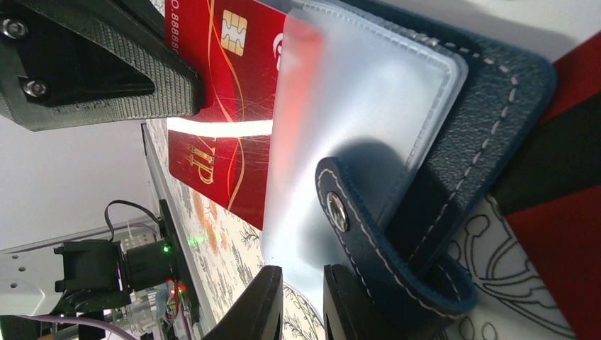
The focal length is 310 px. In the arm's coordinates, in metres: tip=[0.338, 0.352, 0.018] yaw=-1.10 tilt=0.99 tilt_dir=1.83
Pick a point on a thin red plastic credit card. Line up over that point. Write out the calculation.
Thin red plastic credit card: at (212, 85)
Going straight down, the gripper lands at: (321, 275)
Offset right in the image ≈ -0.037 m
Offset up in the image ≈ 0.059 m
Image right, in the arm's axes = (cos(yaw), sin(yaw)) = (cos(-1.10), sin(-1.10)) = (0.454, -0.891)
Image up, in the arm's axes = (-sin(yaw), cos(yaw)) = (0.891, 0.454)
Move = offset right × image right + offset up × image up = -0.037 × (0.454, -0.891) + 0.059 × (0.891, 0.454) = (0.036, 0.060) m
Target = tip + move = (0.338, 0.352) + (0.036, 0.060) = (0.374, 0.412) m
Distance to move = √(0.036² + 0.060²) = 0.070 m
Lined up to begin with (within 0.02 m)? 0.070 ≥ 0.02, so no
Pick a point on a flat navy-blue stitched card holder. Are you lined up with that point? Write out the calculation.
Flat navy-blue stitched card holder: at (490, 92)
Going straight down, the gripper lands at: (321, 275)
Offset right in the image ≈ 0.043 m
Offset up in the image ≈ 0.056 m
Image right, in the arm's axes = (cos(yaw), sin(yaw)) = (cos(-1.10), sin(-1.10)) = (0.454, -0.891)
Image up, in the arm's axes = (-sin(yaw), cos(yaw)) = (0.891, 0.454)
Move = offset right × image right + offset up × image up = 0.043 × (0.454, -0.891) + 0.056 × (0.891, 0.454) = (0.069, -0.013) m
Target = tip + move = (0.338, 0.352) + (0.069, -0.013) = (0.407, 0.339) m
Distance to move = √(0.069² + (-0.013)²) = 0.070 m
Lined up (within 0.02 m)? 0.070 ≥ 0.02, so no
